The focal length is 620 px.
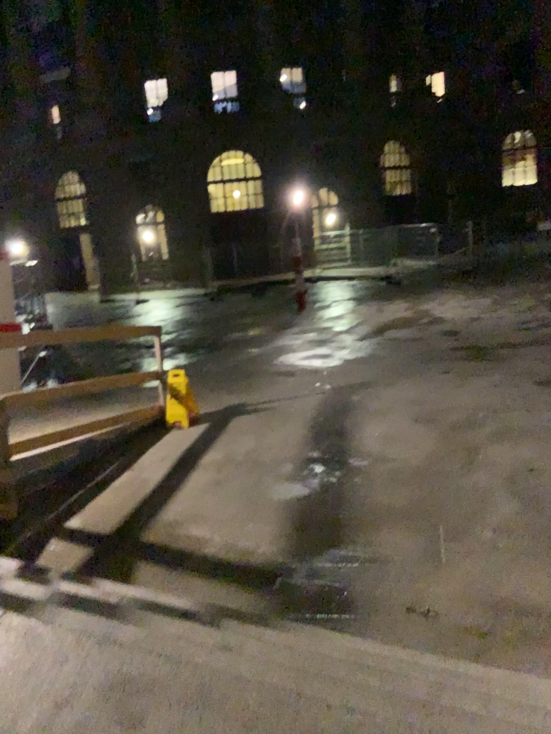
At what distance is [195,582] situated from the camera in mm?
3764

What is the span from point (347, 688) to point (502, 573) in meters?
2.08

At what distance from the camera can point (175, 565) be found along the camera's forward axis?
4.07 m

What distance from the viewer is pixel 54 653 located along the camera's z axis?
2055 millimetres

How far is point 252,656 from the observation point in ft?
7.33

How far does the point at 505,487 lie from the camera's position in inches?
188

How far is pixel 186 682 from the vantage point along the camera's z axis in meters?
1.88

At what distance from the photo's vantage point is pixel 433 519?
439 cm

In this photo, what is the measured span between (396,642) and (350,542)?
1106 mm

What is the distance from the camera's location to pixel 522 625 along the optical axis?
10.5 feet

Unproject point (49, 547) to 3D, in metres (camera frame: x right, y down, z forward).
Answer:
(-1.62, 1.36, 4.42)

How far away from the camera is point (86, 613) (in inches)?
103

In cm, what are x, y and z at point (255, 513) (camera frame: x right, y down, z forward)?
(-14, 118, 470)

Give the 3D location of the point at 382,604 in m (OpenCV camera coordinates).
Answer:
(0.60, 1.38, 3.46)
